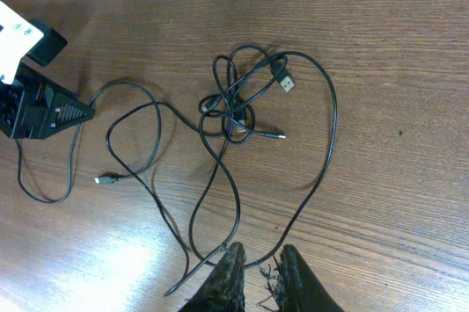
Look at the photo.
How far do the arm's fingertips sit from the small plug at column 109, row 178? Reply in plain English.
My estimate: 38.0 centimetres.
How far do the arm's fingertips sit from the USB plug at column 286, row 83? Reply in plain English.
My estimate: 23.9 centimetres.
How far do the arm's fingertips sit from the knot at column 237, row 110? Reply in plain English.
My estimate: 24.6 centimetres.
